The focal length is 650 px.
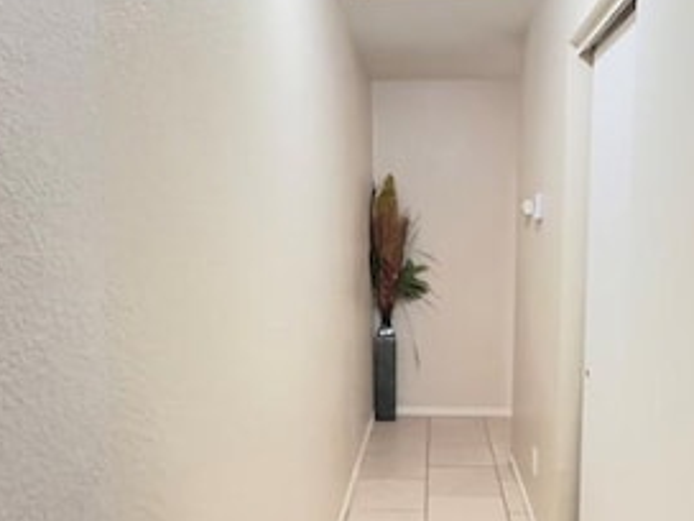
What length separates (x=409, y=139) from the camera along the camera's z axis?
4.76m

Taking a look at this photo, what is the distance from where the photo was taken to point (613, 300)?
6.03 ft

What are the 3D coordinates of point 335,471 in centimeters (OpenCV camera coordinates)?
(-4, 96, 292)

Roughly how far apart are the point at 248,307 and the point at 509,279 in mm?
3495

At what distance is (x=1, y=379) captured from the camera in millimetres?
672

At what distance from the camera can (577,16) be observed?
2234 mm

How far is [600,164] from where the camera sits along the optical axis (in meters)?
2.06

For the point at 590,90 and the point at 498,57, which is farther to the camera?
the point at 498,57

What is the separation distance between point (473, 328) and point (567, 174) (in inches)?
99.4

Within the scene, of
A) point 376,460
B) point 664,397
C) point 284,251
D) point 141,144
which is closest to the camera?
point 141,144

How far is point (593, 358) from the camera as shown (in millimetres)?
2105

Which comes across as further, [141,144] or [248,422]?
[248,422]

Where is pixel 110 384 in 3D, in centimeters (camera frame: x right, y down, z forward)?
(-31, 17, 89)

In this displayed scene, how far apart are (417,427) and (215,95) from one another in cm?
365

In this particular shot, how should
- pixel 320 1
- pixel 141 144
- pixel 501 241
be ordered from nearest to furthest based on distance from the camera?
pixel 141 144
pixel 320 1
pixel 501 241

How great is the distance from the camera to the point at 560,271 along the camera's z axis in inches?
97.6

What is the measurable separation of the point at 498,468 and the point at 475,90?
2.63 metres

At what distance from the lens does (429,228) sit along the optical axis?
4764mm

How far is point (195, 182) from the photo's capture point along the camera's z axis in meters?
1.21

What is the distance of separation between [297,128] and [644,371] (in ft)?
4.38

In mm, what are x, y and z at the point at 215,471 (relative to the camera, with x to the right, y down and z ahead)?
(-252, 417, 1285)

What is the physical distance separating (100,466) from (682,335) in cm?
110
